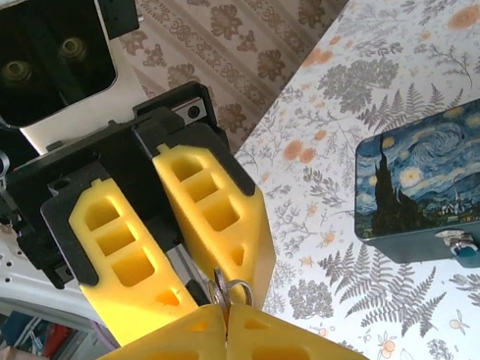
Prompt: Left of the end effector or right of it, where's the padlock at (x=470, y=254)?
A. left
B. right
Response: B

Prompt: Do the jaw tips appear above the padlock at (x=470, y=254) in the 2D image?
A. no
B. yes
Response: A

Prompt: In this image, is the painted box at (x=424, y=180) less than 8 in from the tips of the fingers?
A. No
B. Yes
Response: A

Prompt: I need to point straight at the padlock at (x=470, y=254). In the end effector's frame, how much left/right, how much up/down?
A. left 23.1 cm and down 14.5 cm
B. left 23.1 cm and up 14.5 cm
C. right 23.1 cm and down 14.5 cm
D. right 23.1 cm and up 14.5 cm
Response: C

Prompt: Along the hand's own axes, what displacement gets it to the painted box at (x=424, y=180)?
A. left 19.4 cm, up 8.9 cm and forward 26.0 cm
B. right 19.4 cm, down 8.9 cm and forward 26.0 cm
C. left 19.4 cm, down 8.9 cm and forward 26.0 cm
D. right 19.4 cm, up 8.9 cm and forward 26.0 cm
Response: B

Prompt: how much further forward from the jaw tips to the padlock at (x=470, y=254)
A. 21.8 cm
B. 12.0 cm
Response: A

